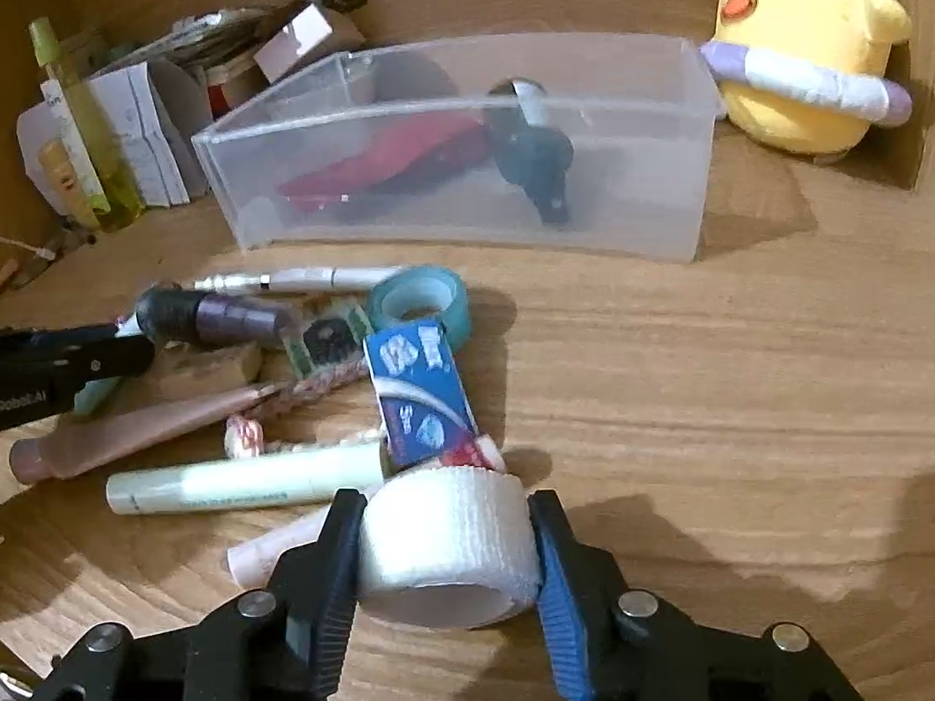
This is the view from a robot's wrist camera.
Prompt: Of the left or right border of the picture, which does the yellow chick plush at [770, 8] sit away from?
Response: Left.

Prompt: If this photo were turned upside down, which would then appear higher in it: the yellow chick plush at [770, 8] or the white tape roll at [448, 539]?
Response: The white tape roll.

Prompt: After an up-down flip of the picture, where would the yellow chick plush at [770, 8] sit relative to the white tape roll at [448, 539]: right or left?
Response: Right.

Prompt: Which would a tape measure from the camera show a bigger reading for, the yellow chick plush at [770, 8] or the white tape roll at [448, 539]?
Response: The yellow chick plush.

